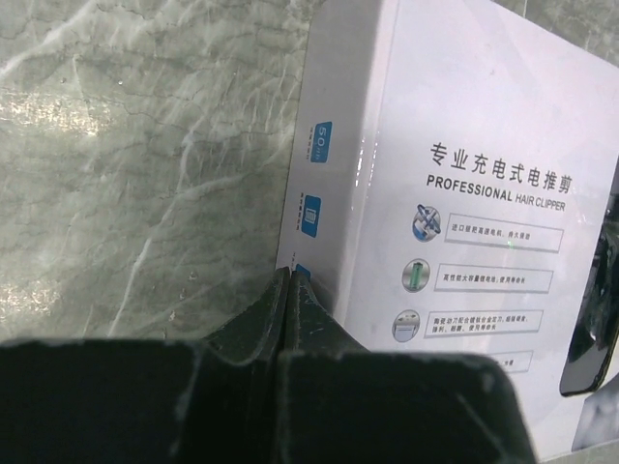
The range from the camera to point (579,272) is 18.9 cm.
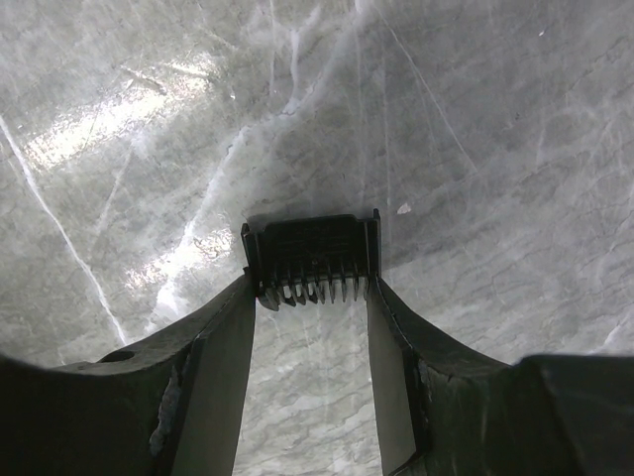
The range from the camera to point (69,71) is 11.8 cm.
